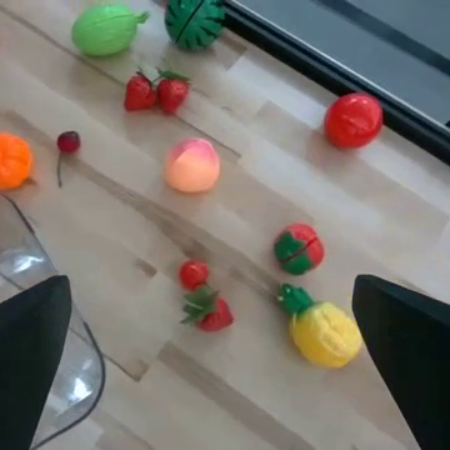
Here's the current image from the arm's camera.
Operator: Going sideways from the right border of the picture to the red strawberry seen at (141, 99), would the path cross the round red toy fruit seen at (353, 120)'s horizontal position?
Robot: yes
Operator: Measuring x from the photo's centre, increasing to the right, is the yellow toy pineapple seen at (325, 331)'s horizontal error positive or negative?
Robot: positive
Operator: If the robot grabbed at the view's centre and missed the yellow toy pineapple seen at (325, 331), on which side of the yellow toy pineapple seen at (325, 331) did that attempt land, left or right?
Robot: left
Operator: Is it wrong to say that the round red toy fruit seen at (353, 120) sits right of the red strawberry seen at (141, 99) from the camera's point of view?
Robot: no
